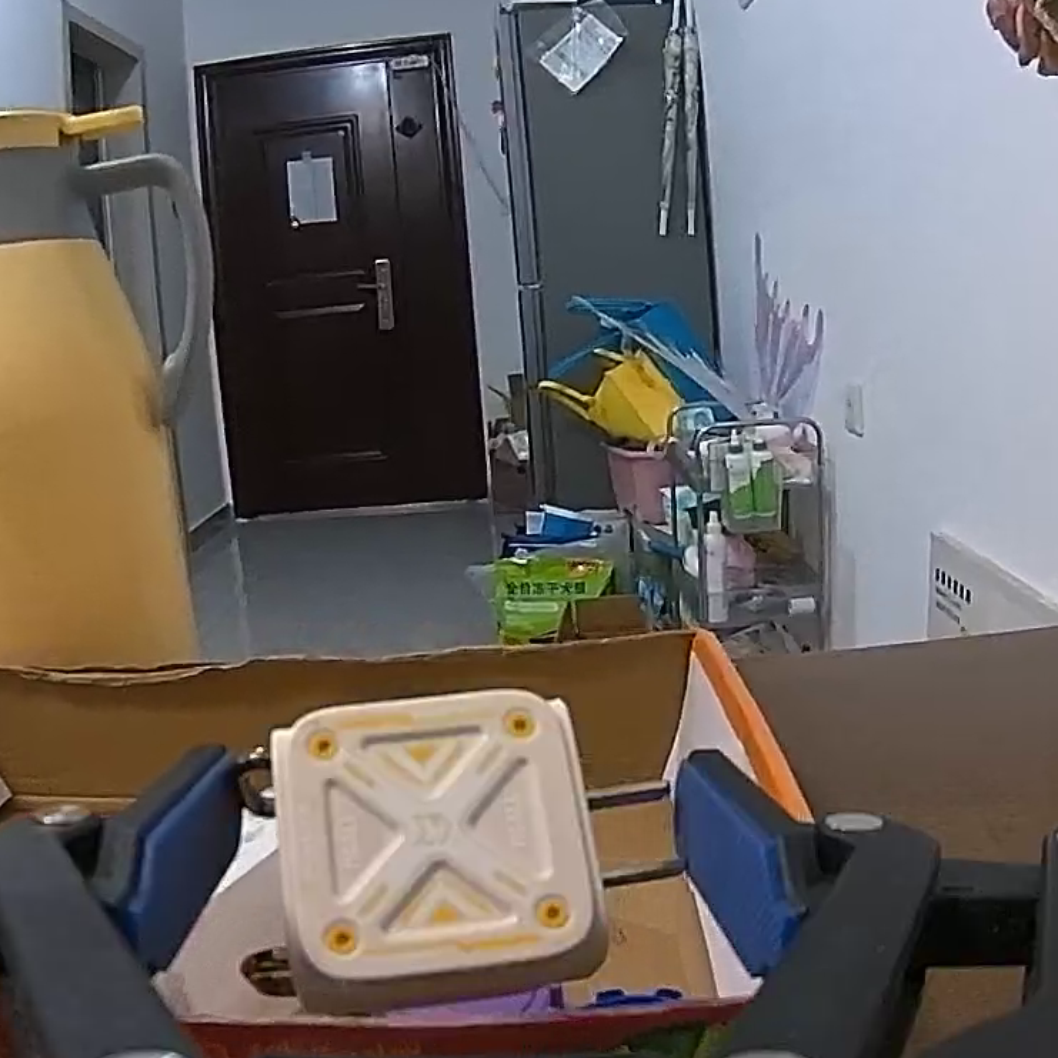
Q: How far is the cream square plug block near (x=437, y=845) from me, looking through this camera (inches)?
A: Depth: 5 inches.
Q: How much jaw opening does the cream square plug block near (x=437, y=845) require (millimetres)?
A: Close to 39 millimetres.
